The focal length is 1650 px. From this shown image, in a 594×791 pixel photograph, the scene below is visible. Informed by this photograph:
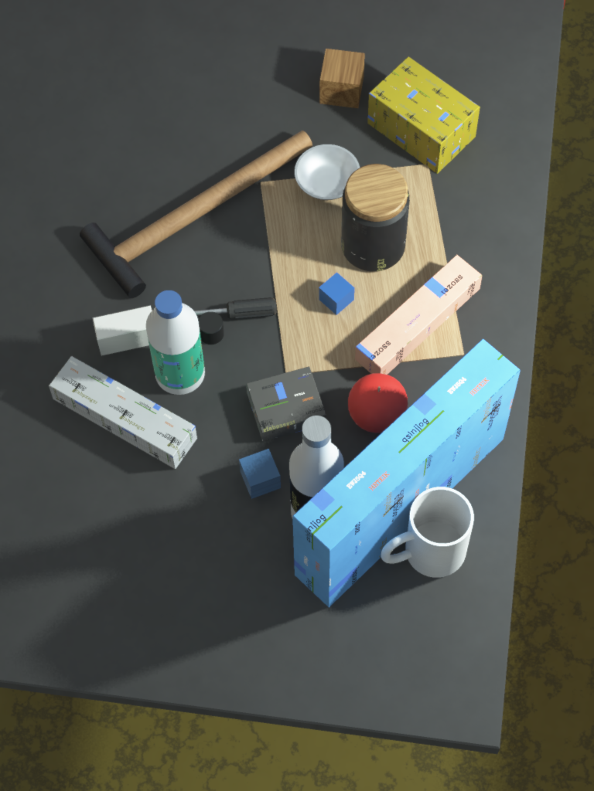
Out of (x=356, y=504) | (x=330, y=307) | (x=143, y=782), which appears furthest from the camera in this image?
(x=143, y=782)

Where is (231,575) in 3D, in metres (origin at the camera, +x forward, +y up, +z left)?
(1.897, -0.208, 0.075)

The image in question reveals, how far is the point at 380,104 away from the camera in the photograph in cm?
211.0

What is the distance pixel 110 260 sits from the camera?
2.054 metres

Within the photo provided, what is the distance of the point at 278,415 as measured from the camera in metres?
1.956

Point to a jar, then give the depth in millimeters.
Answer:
[374,217], 1955 millimeters

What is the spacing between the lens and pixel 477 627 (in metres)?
1.867

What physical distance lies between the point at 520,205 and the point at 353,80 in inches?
10.62

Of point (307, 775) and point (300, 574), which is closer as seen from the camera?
point (300, 574)

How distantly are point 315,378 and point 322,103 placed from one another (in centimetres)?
40.7

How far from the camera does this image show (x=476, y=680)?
1.840 metres

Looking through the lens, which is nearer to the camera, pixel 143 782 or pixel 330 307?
pixel 330 307

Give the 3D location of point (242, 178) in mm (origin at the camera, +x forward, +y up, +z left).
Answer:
(2107, 278, 70)

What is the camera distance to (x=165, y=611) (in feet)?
6.167

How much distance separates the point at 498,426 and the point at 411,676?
0.998ft

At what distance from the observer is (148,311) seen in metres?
2.001

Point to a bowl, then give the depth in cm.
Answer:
(325, 171), 213.1 cm

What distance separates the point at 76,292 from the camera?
81.25 inches

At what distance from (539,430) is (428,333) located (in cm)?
99.2
